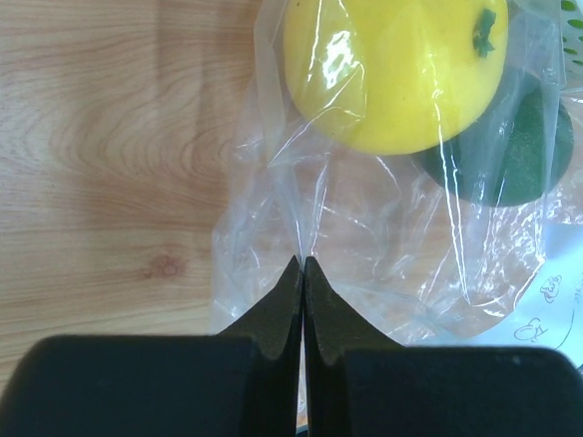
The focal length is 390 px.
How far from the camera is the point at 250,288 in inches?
7.49

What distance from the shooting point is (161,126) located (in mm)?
152

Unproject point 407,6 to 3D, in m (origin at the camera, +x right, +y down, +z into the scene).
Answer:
(0.039, -0.072, 0.128)

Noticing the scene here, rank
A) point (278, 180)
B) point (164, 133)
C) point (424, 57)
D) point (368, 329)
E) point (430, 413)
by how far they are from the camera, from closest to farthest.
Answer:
point (430, 413), point (368, 329), point (424, 57), point (164, 133), point (278, 180)

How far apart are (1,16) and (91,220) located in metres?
0.071

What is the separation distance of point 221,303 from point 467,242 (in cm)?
15.4

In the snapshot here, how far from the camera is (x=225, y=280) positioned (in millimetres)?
184

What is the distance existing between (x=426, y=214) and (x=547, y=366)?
0.665 ft

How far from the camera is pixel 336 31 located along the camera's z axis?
0.451 ft

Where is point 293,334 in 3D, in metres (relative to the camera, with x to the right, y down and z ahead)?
(0.001, 0.023, 0.078)

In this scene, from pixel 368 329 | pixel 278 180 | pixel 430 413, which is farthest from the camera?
pixel 278 180

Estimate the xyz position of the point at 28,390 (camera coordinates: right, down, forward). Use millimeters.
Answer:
(-21, 14, 31)

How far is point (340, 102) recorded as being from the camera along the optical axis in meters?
0.151

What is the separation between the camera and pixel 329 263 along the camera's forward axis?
0.206m

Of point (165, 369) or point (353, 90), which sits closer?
point (165, 369)

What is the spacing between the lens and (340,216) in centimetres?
19.8

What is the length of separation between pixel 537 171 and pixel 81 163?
22.5 centimetres

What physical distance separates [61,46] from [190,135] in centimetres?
5.1

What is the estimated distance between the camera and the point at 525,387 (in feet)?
0.099

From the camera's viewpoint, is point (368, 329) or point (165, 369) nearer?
point (165, 369)

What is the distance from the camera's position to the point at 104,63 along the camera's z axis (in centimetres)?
13.7

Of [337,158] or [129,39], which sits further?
[337,158]

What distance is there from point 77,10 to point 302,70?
0.261ft
